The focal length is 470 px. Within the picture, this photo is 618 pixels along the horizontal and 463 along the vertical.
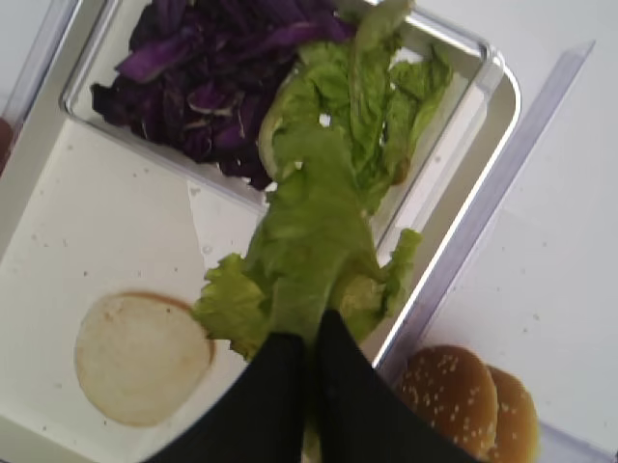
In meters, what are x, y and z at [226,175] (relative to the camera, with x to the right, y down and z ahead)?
(-0.053, -0.026, 0.290)

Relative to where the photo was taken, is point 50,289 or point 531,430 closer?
point 531,430

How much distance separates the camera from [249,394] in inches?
3.12

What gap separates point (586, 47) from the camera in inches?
11.31

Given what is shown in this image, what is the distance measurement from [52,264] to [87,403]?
9.8cm

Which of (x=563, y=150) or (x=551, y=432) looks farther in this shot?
(x=551, y=432)

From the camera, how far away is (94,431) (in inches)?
12.82

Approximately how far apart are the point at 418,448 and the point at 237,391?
32 millimetres

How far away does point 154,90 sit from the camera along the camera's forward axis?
280 millimetres

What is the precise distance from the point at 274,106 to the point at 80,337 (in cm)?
19.6

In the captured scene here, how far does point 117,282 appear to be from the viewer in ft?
1.029

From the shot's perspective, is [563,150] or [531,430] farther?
[563,150]

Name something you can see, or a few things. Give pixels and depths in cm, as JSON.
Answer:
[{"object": "lettuce leaf", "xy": [314, 246], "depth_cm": 11.3}]

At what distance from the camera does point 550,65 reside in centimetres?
28.9

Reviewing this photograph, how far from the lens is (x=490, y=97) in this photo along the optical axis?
0.942 ft

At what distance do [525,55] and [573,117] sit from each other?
0.048 m

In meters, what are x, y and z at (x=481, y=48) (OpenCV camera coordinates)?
(0.090, -0.089, 0.251)

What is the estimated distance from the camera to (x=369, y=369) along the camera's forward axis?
8.8 cm
